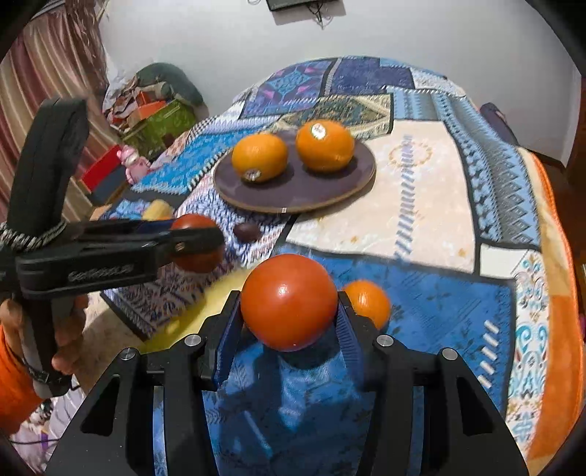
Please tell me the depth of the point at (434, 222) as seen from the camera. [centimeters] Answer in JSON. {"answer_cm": 16.2}
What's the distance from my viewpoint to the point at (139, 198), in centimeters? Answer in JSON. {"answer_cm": 33.7}
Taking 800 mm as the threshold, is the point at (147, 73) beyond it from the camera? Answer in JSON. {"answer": true}
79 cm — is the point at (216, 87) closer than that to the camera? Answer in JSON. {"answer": false}
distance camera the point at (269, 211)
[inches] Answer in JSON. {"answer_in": 7.9}
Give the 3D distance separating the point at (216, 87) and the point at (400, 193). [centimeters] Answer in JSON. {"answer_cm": 164.5}
